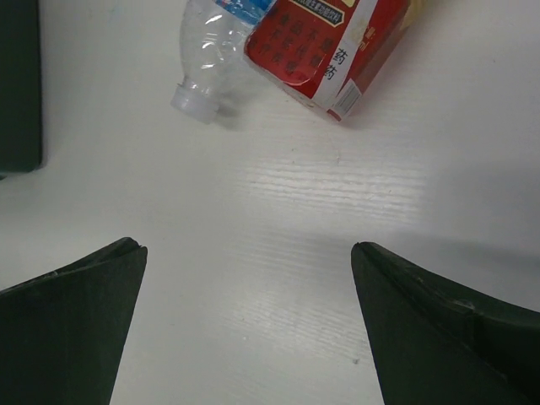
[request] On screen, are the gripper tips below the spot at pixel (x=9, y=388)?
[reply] no
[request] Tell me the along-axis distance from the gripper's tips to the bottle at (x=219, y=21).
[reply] 15 cm
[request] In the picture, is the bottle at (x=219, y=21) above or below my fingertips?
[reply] above
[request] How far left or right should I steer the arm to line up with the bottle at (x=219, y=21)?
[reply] left by 2 cm
